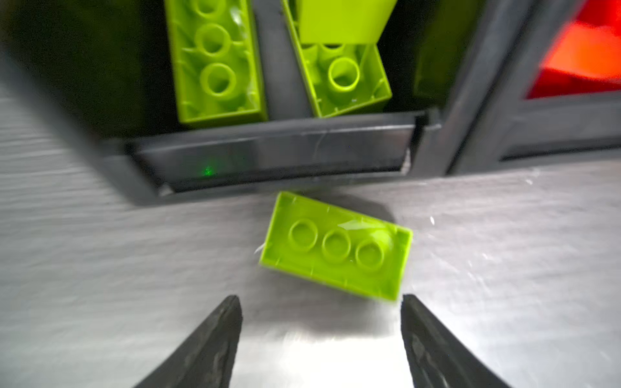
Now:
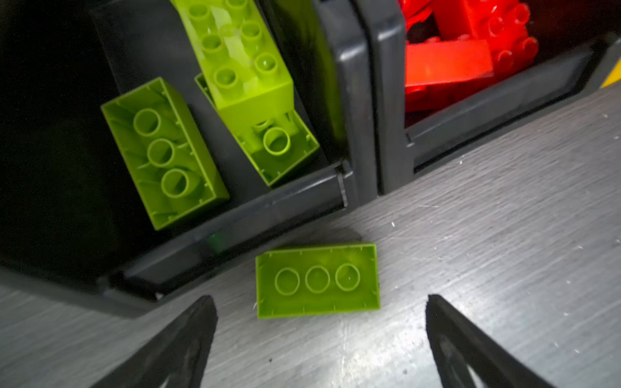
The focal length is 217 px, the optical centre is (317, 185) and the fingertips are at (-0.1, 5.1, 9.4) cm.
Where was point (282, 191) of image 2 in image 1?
[345, 122]
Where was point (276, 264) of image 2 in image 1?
[297, 212]
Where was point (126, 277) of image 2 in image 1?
[138, 153]
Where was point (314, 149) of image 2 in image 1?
[384, 98]
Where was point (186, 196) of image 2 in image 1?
[224, 99]
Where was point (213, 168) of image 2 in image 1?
[262, 82]
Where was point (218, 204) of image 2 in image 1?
[256, 120]
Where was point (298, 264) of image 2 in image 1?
[321, 221]
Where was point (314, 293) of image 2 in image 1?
[327, 259]
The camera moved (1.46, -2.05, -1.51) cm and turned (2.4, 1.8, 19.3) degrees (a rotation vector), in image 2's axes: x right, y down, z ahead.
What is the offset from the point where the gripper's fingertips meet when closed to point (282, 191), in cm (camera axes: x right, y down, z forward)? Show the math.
Match in image 1: (345, 122)
Lens distortion: small
Corrected for the turn = (345, 122) rotated by (-2.4, -1.8, -19.3) degrees = (317, 127)
Disparity in y = 127 - 191 = -64 px
Pixels from centre = 127 - 185 = -58 px
Depth = (focal length * move down - pixels from centre * move ahead) / disparity = (217 * (-2.05) - (-58) * (-1.51)) / (-64) = (-444.85 - 87.58) / (-64) = -532.43 / (-64) = 8.3 cm
Right of the camera = (x - centre x) * depth / focal length = (282 - 317) * 8.3 / 217 = -1.3 cm
Down from the camera = (y - centre y) * depth / focal length = (191 - 185) * 8.3 / 217 = 0.2 cm
From the fingertips = (right, down, depth) - fingertips = (-1.3, 0.2, 8.3) - (-0.1, 5.1, 9.4) = (-1.2, -4.9, -1.1) cm
Would closing now pinch that exact spot? no
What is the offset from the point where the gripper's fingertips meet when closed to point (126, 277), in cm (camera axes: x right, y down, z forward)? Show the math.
Match in image 1: (138, 153)
Lens distortion: small, but non-square pixels can throw off triangulation
Estimated depth ≈ 8.1 cm
Right of the camera ≈ -7.2 cm
Down from the camera ≈ 3.2 cm
From the fingertips = (right, down, depth) - fingertips = (-7.2, 3.2, 8.1) - (-0.1, 5.1, 9.4) = (-7.1, -1.9, -1.3) cm
Would closing now pinch that exact spot? no
